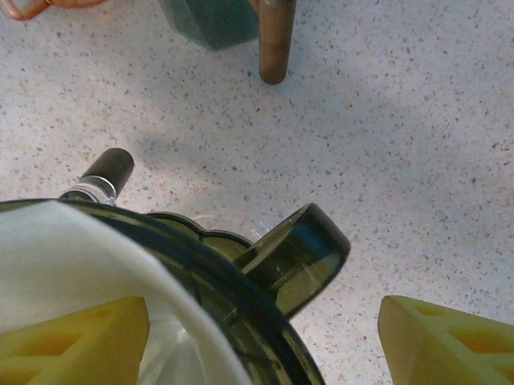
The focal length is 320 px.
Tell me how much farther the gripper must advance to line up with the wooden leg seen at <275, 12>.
11.2 centimeters
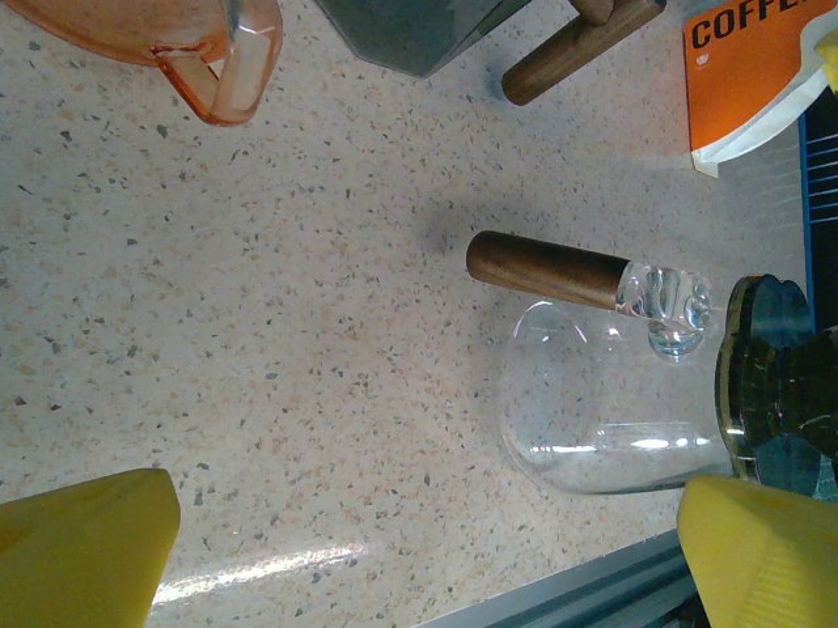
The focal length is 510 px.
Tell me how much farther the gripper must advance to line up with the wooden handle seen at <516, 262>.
12.2 centimeters
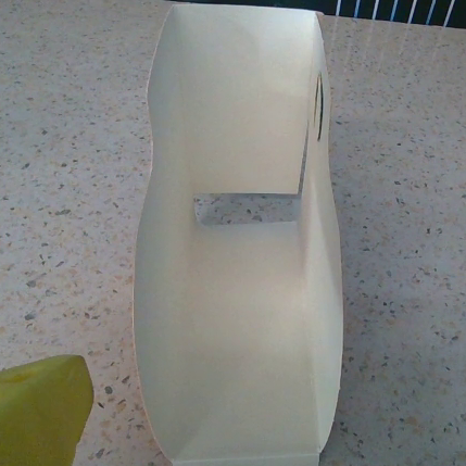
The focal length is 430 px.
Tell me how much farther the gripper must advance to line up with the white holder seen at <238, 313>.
8.4 centimeters
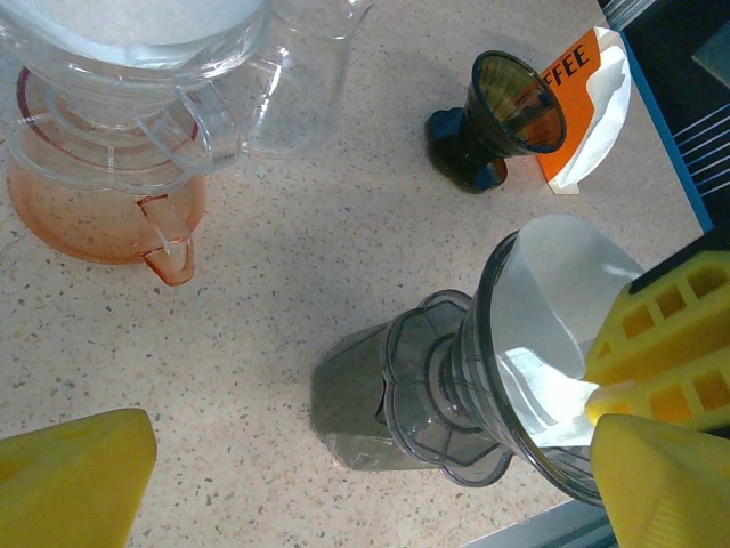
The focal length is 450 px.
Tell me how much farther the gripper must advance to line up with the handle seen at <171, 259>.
12.8 centimeters
